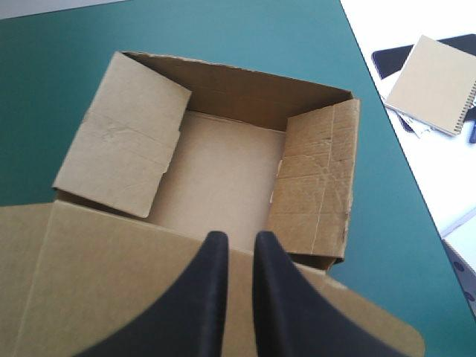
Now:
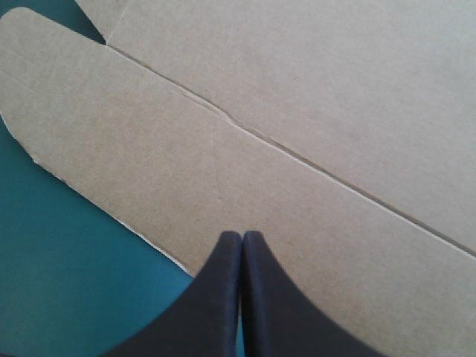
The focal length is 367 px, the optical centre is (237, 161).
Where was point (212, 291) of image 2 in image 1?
on the gripper
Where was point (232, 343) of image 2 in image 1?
on the gripper
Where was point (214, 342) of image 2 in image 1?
on the gripper
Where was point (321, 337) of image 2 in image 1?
on the gripper
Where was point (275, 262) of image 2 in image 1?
on the gripper
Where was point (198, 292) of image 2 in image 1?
on the gripper
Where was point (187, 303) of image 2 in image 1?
on the gripper
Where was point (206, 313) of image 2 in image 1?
on the gripper
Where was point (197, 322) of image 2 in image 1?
on the gripper
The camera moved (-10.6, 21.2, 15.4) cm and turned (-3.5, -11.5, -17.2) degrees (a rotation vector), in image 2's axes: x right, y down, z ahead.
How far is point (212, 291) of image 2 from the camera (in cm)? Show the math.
In image 1: it moves with the camera, so can't triangulate
Estimated depth: about 8.3 cm
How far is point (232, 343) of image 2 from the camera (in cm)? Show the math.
In image 1: it moves with the camera, so can't triangulate
Estimated depth: about 6.3 cm
